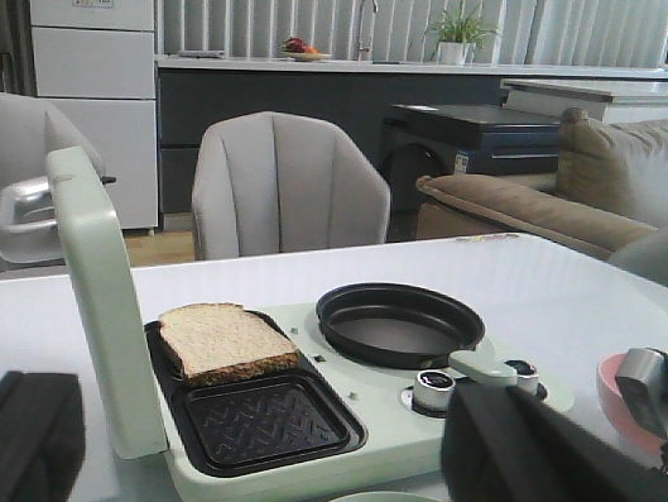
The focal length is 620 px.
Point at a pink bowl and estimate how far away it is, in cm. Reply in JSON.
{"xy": [608, 404], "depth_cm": 54.1}
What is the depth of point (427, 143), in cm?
233.4
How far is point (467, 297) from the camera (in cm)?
87.5
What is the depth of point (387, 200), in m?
1.435
